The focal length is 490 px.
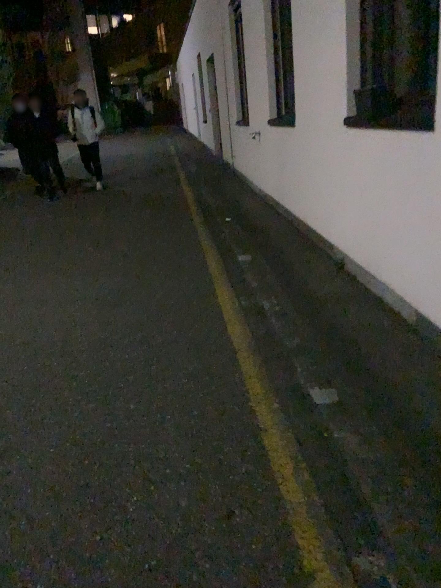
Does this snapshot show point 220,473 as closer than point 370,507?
No

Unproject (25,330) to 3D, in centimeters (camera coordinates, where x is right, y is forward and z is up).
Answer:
(-131, 328, -29)

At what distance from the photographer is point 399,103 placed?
9.39ft

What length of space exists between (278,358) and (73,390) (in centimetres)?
110

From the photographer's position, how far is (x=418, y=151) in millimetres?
2506

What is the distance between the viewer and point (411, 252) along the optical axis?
272cm

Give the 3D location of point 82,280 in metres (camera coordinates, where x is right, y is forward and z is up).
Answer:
(-1.16, 4.14, 0.06)

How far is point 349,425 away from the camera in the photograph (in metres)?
2.05

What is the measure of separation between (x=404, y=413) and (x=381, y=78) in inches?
87.8

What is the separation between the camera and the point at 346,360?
2502 mm

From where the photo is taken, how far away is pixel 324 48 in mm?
3725

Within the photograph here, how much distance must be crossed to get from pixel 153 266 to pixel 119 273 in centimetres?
31

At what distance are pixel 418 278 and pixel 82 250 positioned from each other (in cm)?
335

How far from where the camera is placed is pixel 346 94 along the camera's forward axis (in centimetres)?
327

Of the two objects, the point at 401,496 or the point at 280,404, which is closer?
the point at 401,496

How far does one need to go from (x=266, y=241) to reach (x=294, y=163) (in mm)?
909

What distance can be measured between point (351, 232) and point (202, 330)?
4.50 feet

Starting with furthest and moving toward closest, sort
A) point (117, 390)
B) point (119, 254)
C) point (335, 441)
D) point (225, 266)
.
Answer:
point (119, 254) → point (225, 266) → point (117, 390) → point (335, 441)

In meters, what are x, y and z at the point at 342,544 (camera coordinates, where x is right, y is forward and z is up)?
(0.39, 1.56, -0.82)

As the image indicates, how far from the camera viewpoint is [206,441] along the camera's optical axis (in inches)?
82.3

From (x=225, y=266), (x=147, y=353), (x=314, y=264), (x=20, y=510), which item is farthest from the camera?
(x=225, y=266)

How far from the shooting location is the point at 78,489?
188cm

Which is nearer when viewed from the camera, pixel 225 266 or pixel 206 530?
pixel 206 530
